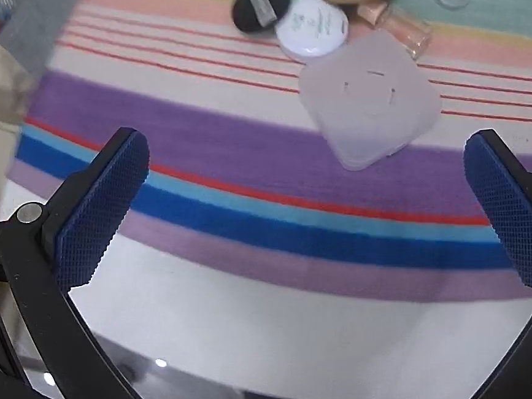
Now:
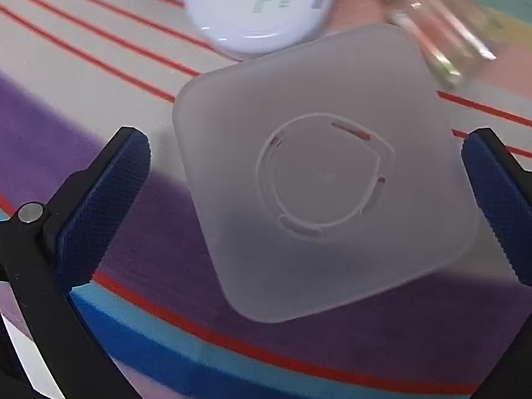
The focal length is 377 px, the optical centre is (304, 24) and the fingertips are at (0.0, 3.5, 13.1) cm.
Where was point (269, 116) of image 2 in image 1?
[340, 76]
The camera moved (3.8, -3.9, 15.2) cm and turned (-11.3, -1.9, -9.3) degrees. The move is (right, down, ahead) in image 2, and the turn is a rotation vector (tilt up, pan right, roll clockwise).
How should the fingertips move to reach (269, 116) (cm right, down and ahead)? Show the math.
Same point in image 1: (340, 76)
Lens distortion: small
Corrected for the turn = (340, 76) rotated by (11.3, 1.9, 9.3) degrees = (349, 8)
Shift in y = 8 − 116 = -108 px
Pixels from centre = 8 − 24 = -16 px
Depth = (focal length × move down − pixels from centre × move ahead) ÷ shift = (377 × (-3.9) − (-16) × 15.2) ÷ (-108) = (-1470.3 − (-243.2)) ÷ (-108) = -1227.1 ÷ (-108) = 11.4 cm
Right of the camera = (x − centre x) × depth ÷ focal length = (269 − 304) × 11.4 ÷ 377 = -1.1 cm
Down from the camera = (y − centre y) × depth ÷ focal length = (116 − 24) × 11.4 ÷ 377 = 2.8 cm
Offset = (right, down, depth) − fingertips = (-1.1, 2.8, 11.4) − (0.0, 3.5, 13.1) = (-1.1, -0.7, -1.7) cm
Between the fingers? maybe
